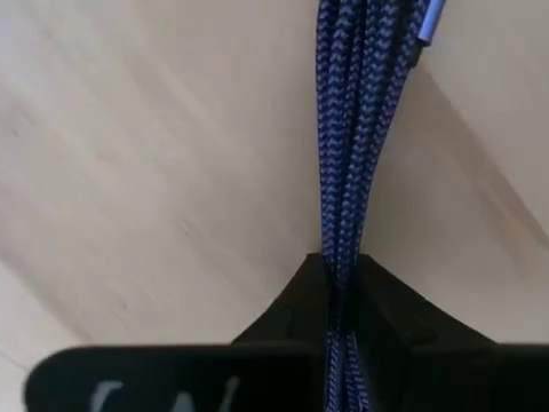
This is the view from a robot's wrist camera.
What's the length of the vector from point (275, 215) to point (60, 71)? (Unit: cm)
7.2
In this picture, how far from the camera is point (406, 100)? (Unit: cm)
9.4
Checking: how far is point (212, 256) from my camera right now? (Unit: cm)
11.2
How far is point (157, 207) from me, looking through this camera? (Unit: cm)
11.1
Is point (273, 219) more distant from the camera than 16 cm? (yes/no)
No.
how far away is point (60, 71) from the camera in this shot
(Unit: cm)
10.8
